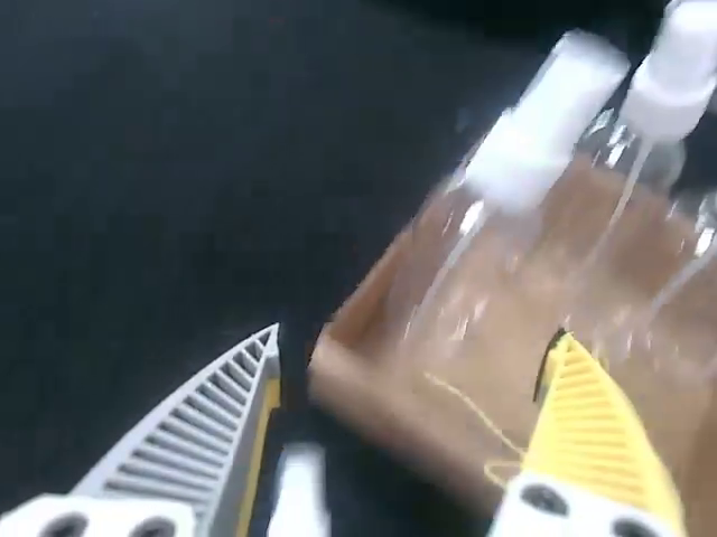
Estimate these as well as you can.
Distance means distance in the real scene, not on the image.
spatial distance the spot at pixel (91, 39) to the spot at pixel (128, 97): 6cm
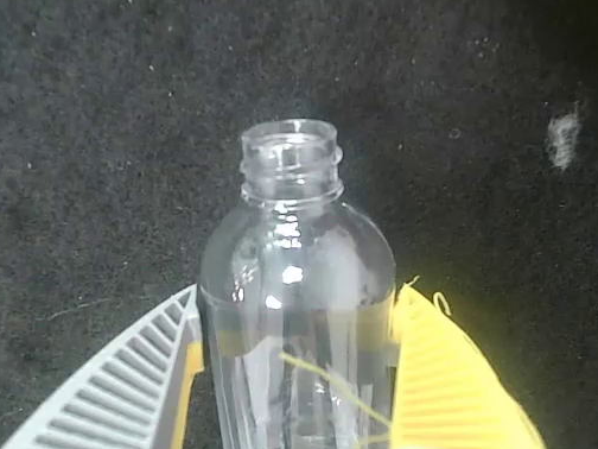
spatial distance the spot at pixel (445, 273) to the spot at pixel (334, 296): 5cm
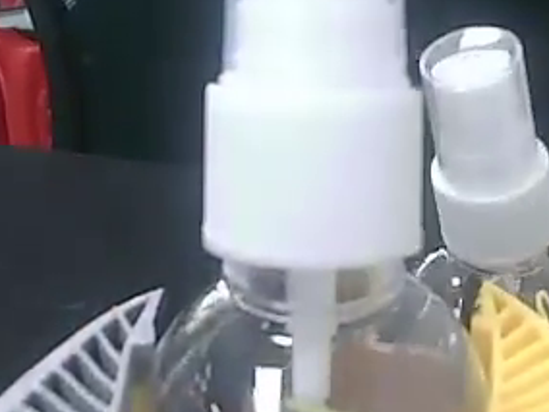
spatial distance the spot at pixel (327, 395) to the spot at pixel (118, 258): 30cm
